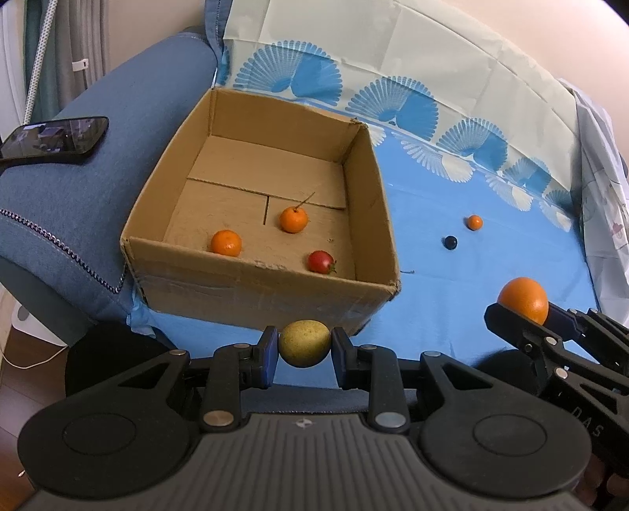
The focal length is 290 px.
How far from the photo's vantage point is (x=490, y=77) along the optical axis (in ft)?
1.913

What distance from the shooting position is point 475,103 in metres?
0.646

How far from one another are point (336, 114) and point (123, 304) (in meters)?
0.443

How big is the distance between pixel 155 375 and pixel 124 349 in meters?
0.241

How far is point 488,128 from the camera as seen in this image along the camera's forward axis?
2.286 ft

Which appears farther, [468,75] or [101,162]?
[468,75]

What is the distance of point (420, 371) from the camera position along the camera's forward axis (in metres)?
0.092

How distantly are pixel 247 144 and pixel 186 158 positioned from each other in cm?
14.3

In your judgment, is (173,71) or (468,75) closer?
(173,71)

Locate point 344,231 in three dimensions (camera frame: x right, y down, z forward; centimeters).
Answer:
(5.9, -4.8, 44.6)

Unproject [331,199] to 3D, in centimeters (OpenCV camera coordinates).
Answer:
(4.2, -10.5, 47.5)

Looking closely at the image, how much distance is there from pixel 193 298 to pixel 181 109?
330 mm

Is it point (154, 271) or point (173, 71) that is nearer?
point (154, 271)

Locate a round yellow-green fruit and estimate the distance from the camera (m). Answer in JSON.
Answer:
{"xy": [304, 343], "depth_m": 0.130}

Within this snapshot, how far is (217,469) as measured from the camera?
0.044m

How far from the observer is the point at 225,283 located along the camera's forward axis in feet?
0.904

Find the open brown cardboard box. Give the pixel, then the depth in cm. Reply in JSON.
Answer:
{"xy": [251, 283], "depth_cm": 27.3}

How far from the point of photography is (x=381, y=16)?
50.1 centimetres

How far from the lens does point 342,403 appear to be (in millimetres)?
332
